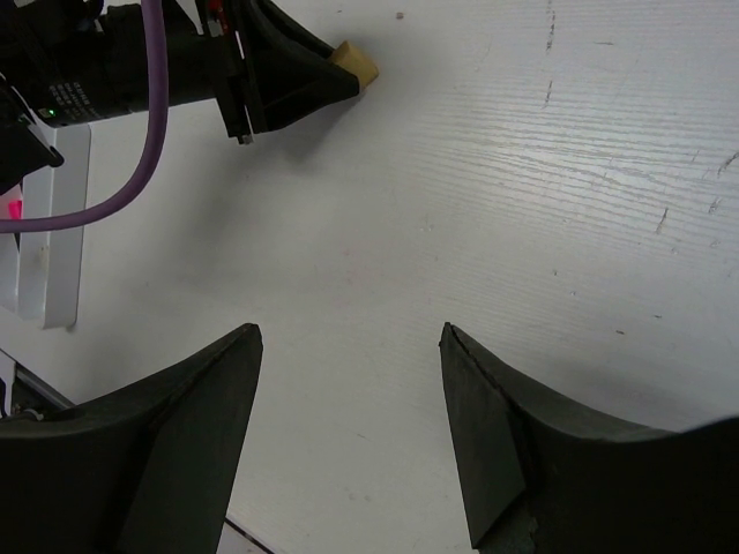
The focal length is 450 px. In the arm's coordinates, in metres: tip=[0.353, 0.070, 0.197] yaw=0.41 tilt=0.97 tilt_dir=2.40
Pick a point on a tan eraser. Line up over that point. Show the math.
Tan eraser: at (348, 57)
Going straight down, the gripper lands at: (497, 301)
Gap right in the picture ≈ -0.099 m
Gap up in the picture ≈ 0.173 m
Picture right, in the arm's axes = (cos(yaw), sin(yaw)) = (cos(0.41), sin(0.41)) = (0.917, 0.399)
Picture up, in the arm's axes = (-sin(yaw), cos(yaw)) = (-0.399, 0.917)
Move = gap right × picture right + gap up × picture up = -0.099 × (0.917, 0.399) + 0.173 × (-0.399, 0.917) = (-0.160, 0.119) m
Goal = tip + move = (0.353, 0.070) + (-0.160, 0.119) = (0.193, 0.189) m
Length of the move = √((-0.160)² + 0.119²) = 0.199 m
Already lined up (within 0.02 m)? 0.199 ≥ 0.02, so no
